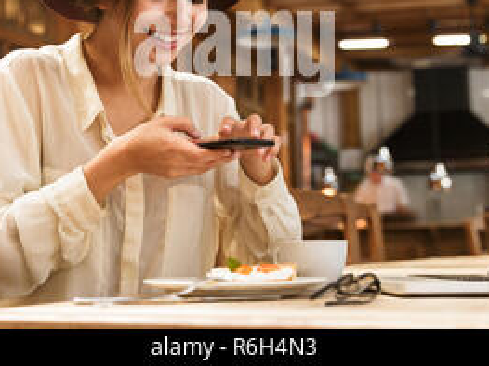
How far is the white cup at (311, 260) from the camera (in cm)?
110.8
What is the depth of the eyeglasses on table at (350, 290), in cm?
91.9
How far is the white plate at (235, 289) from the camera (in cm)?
96.0
